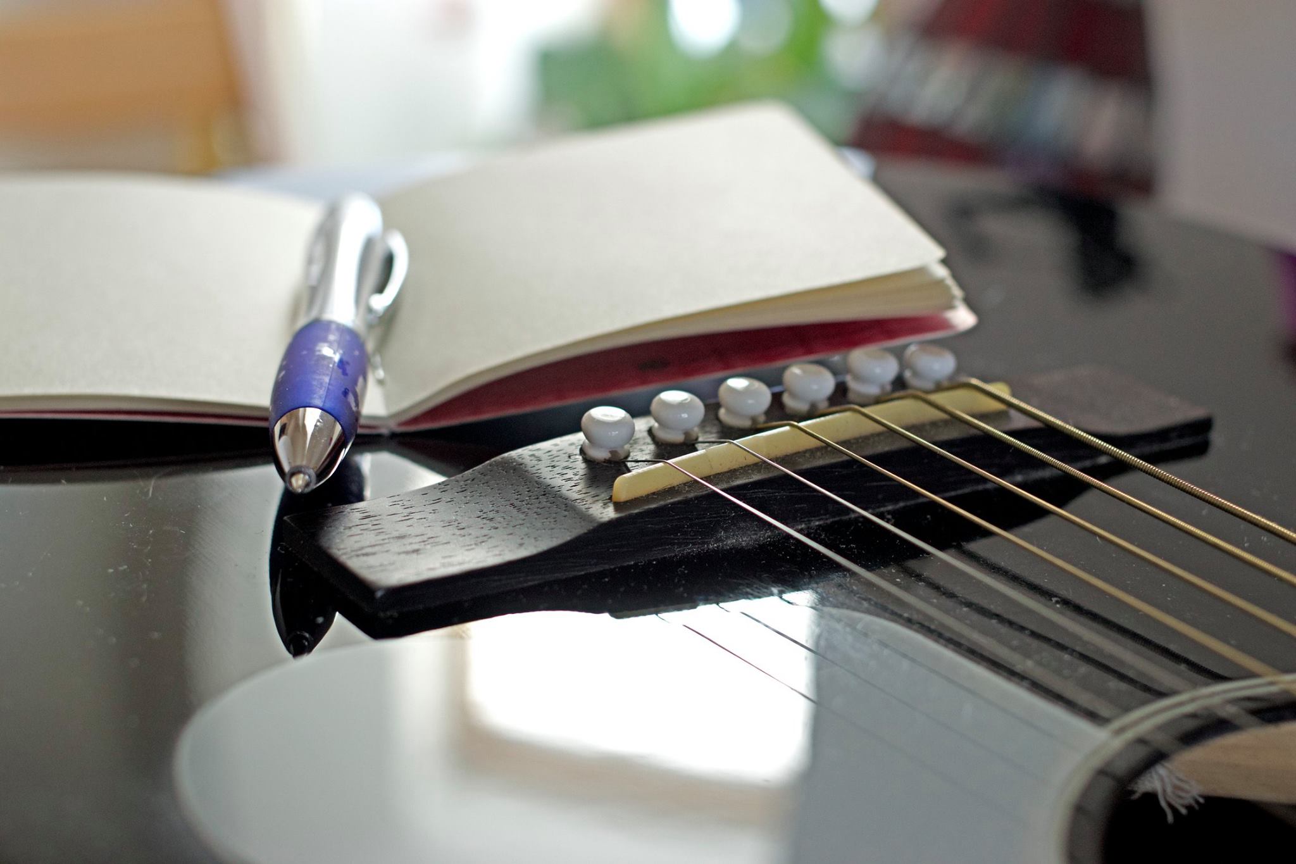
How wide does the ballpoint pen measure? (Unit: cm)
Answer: 1.4 centimeters.
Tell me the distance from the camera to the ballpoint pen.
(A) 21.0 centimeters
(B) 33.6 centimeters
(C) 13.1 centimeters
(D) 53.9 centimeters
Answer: B
